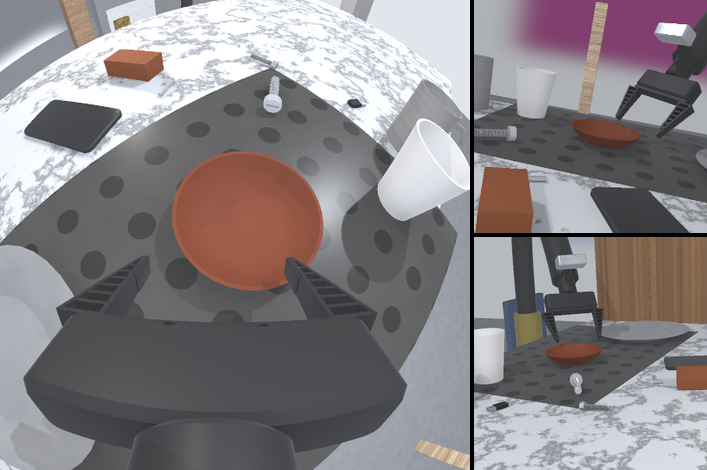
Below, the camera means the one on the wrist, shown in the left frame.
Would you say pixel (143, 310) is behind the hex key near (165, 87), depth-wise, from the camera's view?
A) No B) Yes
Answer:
A) No
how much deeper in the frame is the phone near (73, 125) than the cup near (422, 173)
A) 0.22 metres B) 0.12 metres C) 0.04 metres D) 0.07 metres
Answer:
D) 0.07 metres
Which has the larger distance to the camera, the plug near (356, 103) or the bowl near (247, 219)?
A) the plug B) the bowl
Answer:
A) the plug
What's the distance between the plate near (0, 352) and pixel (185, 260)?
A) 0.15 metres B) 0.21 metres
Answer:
B) 0.21 metres
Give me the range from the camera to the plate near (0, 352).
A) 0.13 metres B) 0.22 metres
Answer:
A) 0.13 metres
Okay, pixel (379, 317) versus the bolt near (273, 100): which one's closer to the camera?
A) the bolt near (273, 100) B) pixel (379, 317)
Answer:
B) pixel (379, 317)
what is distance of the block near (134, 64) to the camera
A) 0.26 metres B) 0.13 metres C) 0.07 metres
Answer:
A) 0.26 metres
